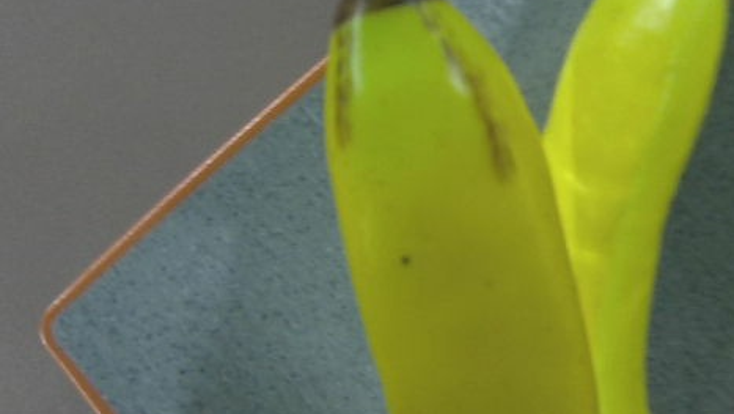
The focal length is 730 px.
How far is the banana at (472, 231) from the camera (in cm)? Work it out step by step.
Real size ≈ 3.3 cm
Opposite edges: (347, 261), (555, 212)
Size in pixels = √((555 − 347)² + (261 − 212)²) = 214 px
Distance = focal length × real size / size in pixels = 730 × 3.3 / 214 = 11.3 cm
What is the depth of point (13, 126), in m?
0.276
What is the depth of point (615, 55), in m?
0.183
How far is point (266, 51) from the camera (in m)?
0.270
